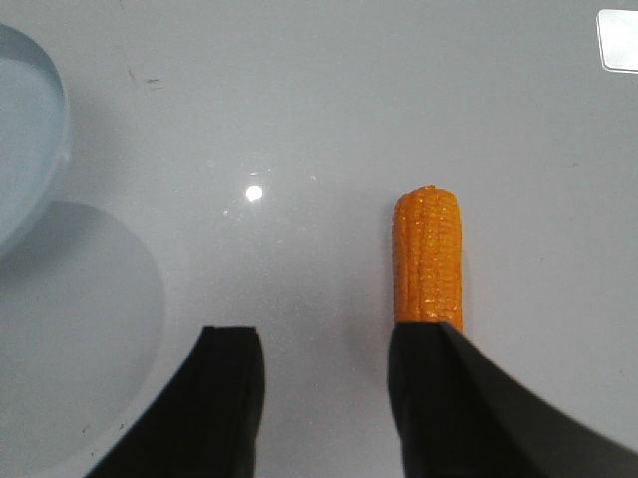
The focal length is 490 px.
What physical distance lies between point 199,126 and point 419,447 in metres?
0.357

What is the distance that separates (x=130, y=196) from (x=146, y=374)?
13.5cm

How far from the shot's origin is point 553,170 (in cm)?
36.5

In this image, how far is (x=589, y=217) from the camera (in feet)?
1.137

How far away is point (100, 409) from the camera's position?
0.306 metres

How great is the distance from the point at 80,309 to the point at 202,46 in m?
0.248

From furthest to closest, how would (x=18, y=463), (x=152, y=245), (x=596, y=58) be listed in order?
(x=596, y=58)
(x=152, y=245)
(x=18, y=463)

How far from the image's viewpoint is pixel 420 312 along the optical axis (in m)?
0.285

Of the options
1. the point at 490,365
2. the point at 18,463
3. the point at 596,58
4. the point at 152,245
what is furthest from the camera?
the point at 596,58

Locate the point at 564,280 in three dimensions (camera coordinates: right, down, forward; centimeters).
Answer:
(16.5, 3.5, 32.7)

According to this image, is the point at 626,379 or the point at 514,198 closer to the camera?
the point at 626,379

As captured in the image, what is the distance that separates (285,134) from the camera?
1.288ft

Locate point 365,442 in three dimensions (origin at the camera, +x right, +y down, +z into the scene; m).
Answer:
(0.029, 0.127, 0.291)

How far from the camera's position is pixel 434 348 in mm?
103

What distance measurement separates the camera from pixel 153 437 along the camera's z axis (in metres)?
0.078

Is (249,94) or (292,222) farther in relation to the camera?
(249,94)

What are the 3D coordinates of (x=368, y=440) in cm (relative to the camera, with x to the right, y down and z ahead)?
(3.1, 12.6, 29.1)

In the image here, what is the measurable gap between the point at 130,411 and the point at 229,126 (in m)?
0.221

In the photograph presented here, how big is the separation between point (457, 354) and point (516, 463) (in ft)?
0.092

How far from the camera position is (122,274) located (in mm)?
345

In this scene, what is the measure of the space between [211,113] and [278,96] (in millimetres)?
57

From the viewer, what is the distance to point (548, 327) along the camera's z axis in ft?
1.033

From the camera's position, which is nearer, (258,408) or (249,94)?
(258,408)
